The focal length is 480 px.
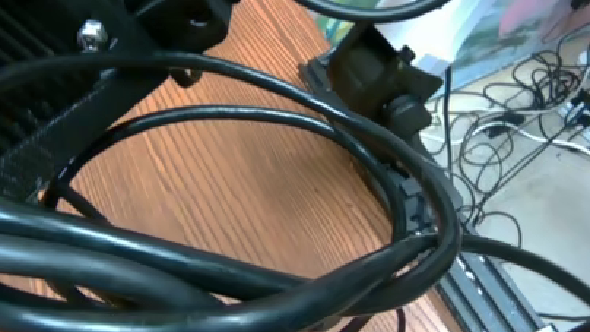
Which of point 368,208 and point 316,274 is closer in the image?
point 316,274

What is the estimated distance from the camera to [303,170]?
0.532 m

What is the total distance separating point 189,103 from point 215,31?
0.461 m

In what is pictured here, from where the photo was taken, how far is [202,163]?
54.6 cm

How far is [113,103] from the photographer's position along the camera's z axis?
0.435ft

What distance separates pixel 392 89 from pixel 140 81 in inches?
10.96

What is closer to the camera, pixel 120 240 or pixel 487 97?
pixel 120 240

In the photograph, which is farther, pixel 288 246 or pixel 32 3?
pixel 288 246

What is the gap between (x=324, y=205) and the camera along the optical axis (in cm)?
50.7

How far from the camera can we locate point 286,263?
475mm

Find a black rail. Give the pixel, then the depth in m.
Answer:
[511, 323], 0.411 m

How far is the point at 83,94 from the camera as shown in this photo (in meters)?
0.126

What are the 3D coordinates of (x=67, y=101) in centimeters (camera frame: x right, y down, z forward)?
(-5.9, -1.7, 12.2)

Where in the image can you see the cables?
(148, 293)

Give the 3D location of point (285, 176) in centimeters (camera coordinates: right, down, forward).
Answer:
(-1.1, 1.2, 53.0)

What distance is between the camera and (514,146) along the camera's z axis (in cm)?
152.7

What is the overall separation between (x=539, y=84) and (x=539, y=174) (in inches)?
13.27

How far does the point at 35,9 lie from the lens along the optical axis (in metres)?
0.121

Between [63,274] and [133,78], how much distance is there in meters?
0.087
